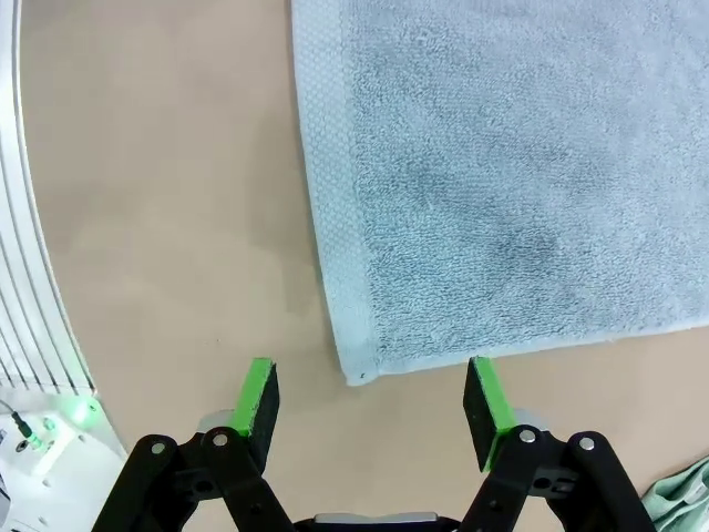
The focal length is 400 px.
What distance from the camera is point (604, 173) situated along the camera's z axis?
15.0 cm

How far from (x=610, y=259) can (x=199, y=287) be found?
0.191 m

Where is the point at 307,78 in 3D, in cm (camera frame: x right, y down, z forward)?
(-1.8, -7.1, 13.3)

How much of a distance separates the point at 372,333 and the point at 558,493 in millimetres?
106

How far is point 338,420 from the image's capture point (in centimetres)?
19.7

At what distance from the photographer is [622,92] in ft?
0.444

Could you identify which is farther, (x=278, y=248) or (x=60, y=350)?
(x=60, y=350)

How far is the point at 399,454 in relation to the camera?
210 mm

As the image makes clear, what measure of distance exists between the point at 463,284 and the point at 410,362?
1.78 inches

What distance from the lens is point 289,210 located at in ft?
0.502

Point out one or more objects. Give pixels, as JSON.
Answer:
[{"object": "mint green towel", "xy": [681, 504]}]

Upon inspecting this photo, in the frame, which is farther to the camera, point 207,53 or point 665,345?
point 665,345

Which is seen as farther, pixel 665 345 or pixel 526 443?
pixel 665 345

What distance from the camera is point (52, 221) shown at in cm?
14.8

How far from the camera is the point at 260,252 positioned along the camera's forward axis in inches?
6.27

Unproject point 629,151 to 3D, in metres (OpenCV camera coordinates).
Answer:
(0.124, -0.055, 0.146)

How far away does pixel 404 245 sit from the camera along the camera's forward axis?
0.160 m

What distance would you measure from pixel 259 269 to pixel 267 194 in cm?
3.2
